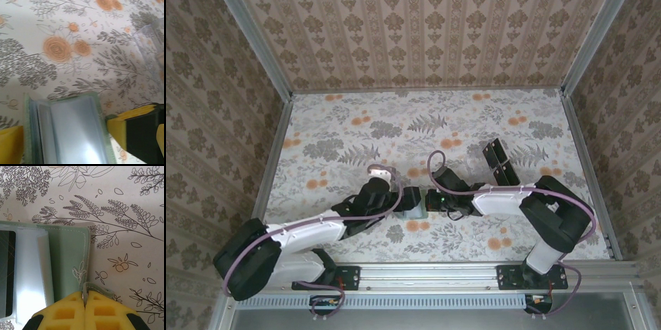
**Question:** how much distance between gripper fingers and the open card holder near <68, 129>
[A] 0.02 m
[B] 0.04 m
[C] 0.07 m
[D] 0.12 m
**Answer:** C

